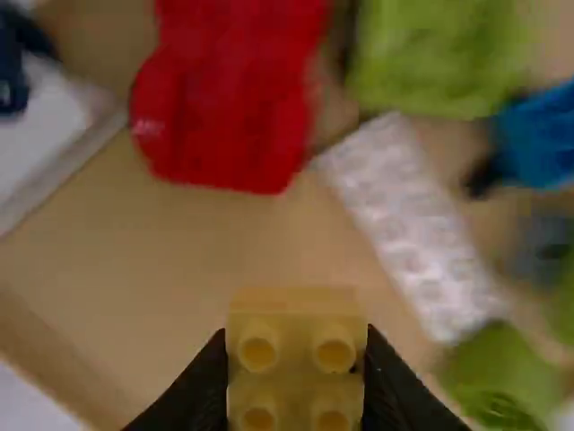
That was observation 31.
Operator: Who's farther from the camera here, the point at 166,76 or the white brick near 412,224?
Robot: The white brick near 412,224 lies farther out.
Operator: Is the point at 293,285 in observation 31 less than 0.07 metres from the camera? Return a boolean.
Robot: False
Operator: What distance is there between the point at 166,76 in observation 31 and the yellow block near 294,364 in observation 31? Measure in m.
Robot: About 0.100 metres.
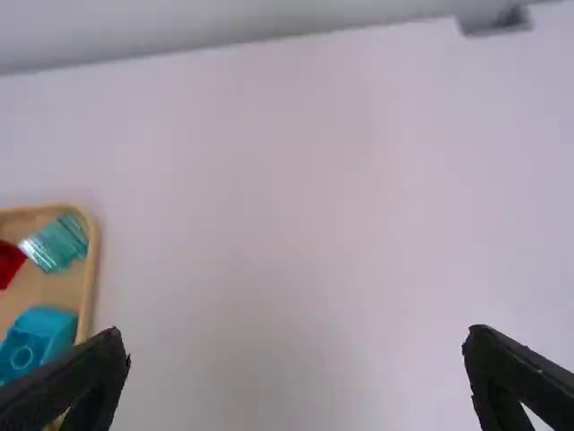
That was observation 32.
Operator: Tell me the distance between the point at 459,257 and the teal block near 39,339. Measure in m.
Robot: It comes to 0.283 metres.
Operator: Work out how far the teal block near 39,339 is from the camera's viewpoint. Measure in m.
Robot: Maybe 0.217 metres.
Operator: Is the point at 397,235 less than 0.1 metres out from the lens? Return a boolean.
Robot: False
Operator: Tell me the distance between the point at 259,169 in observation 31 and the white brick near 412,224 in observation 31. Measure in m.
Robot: It's about 0.070 metres.
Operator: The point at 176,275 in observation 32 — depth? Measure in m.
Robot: The point at 176,275 in observation 32 sits about 0.253 metres away.
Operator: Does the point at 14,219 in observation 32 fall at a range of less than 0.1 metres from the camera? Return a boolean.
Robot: False
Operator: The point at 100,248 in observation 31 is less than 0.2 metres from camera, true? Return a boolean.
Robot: True
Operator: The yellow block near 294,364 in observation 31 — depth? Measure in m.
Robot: It's 0.077 metres away.
